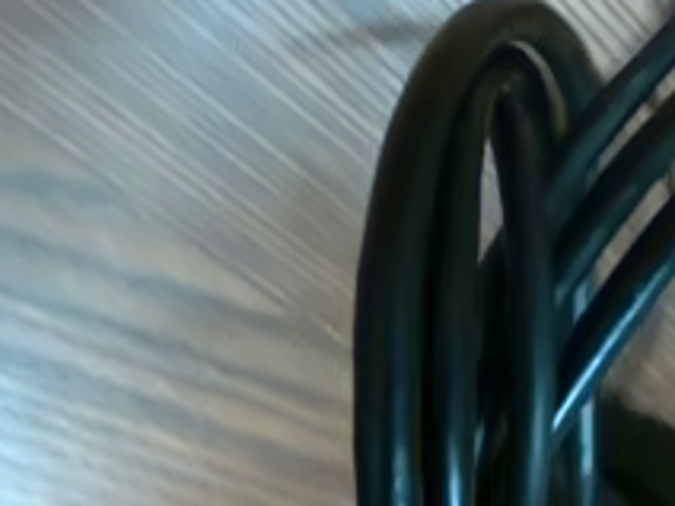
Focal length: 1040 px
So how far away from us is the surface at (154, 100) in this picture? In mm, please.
approx. 298 mm

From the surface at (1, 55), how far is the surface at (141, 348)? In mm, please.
approx. 92 mm

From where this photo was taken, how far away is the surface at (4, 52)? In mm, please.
approx. 285 mm

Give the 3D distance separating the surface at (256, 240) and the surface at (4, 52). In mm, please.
approx. 86 mm

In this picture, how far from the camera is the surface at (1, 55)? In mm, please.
approx. 285 mm

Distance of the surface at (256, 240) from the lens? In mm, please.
approx. 318 mm

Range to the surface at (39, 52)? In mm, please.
approx. 287 mm

